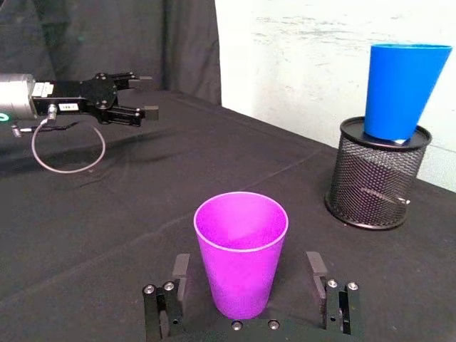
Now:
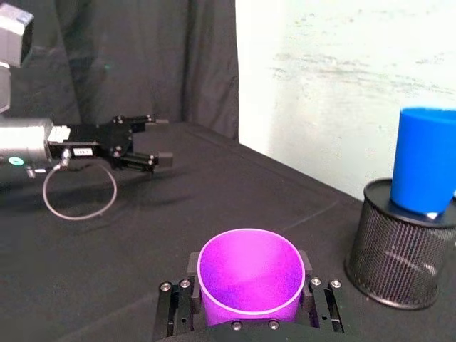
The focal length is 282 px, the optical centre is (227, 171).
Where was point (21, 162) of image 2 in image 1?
[7, 118]
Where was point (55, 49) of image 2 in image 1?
[26, 12]
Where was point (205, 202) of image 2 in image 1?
[192, 157]
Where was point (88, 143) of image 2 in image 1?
[73, 97]
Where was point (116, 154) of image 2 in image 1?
[102, 107]
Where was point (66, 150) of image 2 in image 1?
[51, 105]
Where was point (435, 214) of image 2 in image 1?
[402, 140]
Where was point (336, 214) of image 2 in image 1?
[317, 161]
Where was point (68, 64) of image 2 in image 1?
[40, 29]
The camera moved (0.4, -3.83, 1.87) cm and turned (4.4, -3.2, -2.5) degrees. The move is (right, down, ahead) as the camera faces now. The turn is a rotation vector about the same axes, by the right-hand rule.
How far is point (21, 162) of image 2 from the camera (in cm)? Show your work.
In image 1: (7, 118)
Lens distortion: small
Corrected for the turn = (7, 118) rotated by (-4.4, 3.2, 2.5) degrees = (36, 133)
Shift in y = 133 - 162 = -29 px
Pixels from centre = 133 - 171 = -38 px
Depth = (focal length × move down - pixels from centre × move ahead) / shift = (282 × (-3.83) - (-38) × 1.87) / (-29) = (-1080.06 - (-71.06)) / (-29) = -1009 / (-29) = 34.8 cm
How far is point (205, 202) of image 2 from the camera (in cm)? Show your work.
In image 1: (192, 157)
Lens distortion: small
Corrected for the turn = (192, 157) rotated by (-4.4, 3.2, 2.5) degrees = (208, 178)
Shift in y = 178 - 202 = -24 px
Pixels from centre = 178 - 171 = 7 px
Depth = (focal length × move down - pixels from centre × move ahead) / shift = (282 × (-3.83) - 7 × 1.87) / (-24) = (-1080.06 - 13.09) / (-24) = -1093.15 / (-24) = 45.5 cm
